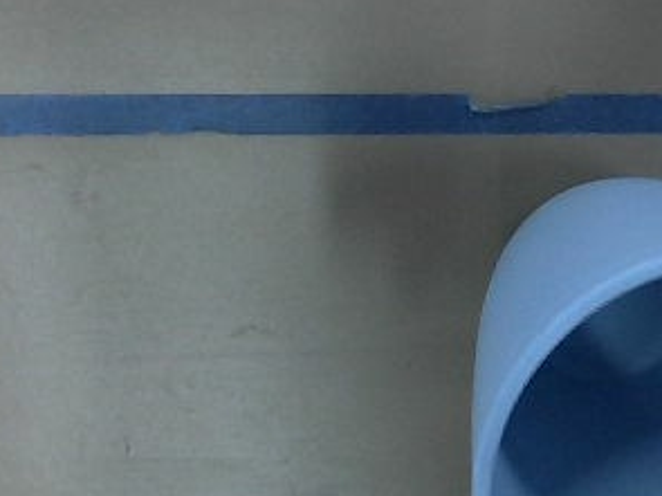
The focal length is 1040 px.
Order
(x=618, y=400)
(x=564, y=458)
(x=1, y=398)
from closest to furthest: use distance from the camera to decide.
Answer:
(x=564, y=458) < (x=618, y=400) < (x=1, y=398)

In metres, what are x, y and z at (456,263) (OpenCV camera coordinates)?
(0.031, 0.004, 0.258)

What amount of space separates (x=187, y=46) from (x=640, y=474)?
144mm

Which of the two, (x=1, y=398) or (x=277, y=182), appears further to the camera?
(x=1, y=398)

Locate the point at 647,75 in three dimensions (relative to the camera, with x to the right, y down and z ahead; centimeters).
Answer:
(7.6, -4.1, 24.2)

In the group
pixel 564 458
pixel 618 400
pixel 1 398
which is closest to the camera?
pixel 564 458

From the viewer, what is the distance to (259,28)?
24.5 cm

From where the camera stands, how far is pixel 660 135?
0.245m

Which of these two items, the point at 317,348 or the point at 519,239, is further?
the point at 317,348

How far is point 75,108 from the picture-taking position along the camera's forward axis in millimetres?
254

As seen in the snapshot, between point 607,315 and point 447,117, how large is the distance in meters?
0.065

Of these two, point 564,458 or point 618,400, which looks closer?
point 564,458

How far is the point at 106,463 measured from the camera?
0.918 ft

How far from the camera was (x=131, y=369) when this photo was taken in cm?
27.2

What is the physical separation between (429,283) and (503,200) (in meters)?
0.028

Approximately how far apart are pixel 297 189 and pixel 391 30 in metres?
0.045

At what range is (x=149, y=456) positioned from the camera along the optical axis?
27.8cm

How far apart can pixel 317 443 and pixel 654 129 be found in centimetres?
11.7

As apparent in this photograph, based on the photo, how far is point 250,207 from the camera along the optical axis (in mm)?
258

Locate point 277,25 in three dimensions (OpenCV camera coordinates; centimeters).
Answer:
(-1.3, -5.3, 24.5)

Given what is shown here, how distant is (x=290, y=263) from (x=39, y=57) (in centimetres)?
7.8

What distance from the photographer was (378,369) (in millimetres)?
267

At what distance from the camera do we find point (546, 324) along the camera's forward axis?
154 mm
